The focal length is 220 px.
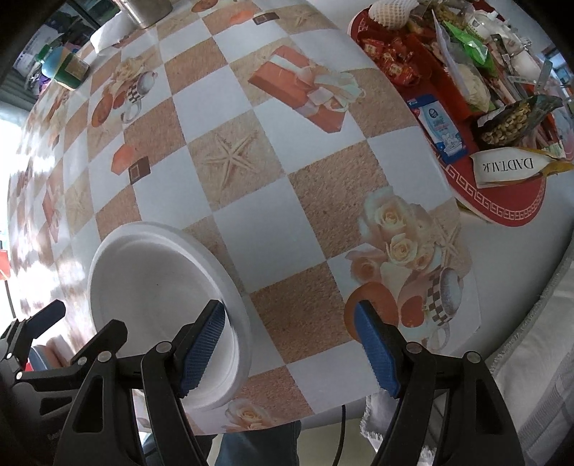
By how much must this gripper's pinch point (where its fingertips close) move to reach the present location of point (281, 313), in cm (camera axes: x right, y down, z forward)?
(-0.8, 1.9, 4.9)

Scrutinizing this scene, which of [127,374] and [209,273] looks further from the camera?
[209,273]

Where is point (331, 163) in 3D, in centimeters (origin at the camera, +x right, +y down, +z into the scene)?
(3.4, -6.6, 16.8)

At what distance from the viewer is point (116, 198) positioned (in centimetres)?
18.2

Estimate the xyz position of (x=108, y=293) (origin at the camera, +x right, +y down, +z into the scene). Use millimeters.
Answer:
(-157, 41, 141)

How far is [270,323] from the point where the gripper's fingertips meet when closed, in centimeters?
6.0

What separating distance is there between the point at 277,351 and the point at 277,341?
0.010 metres

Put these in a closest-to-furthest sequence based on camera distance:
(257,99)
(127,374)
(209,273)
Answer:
(127,374), (209,273), (257,99)

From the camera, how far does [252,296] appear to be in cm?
17.9

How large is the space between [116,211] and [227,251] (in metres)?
0.141

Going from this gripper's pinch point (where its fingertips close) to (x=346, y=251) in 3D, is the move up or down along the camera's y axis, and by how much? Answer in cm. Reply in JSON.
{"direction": "up", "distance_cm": 3.2}

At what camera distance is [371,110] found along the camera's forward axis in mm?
162

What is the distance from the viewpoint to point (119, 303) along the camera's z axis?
0.496 ft

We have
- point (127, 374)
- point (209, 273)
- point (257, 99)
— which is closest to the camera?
point (127, 374)

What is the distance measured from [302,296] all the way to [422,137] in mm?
181

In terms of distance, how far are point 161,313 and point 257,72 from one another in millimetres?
250

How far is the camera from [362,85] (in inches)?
6.34

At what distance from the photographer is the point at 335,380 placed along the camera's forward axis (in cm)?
17.7

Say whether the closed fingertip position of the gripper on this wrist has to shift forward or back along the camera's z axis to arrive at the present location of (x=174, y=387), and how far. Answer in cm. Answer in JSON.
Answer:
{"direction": "back", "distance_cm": 7.1}

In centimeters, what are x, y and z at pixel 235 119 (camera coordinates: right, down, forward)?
(-4.9, -11.4, 17.3)

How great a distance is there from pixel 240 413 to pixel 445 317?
231mm

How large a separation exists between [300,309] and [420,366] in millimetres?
122

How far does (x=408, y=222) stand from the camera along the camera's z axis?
165mm

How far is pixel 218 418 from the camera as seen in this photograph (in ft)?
0.606

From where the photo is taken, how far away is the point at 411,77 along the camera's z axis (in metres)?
0.327

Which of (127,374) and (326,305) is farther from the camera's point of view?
(326,305)
